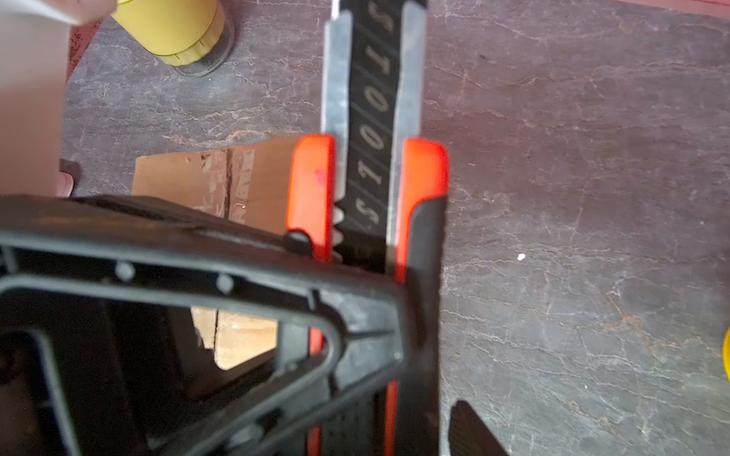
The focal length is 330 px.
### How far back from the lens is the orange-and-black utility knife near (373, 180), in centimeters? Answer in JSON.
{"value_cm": 6.4}

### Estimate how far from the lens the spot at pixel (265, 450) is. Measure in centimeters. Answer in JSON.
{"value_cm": 6.2}

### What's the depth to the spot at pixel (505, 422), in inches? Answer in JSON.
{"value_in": 11.0}

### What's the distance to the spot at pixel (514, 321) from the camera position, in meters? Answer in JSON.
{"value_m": 0.297}

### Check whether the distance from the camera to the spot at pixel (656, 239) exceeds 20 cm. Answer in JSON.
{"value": true}

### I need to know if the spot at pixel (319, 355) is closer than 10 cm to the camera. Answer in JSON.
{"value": true}

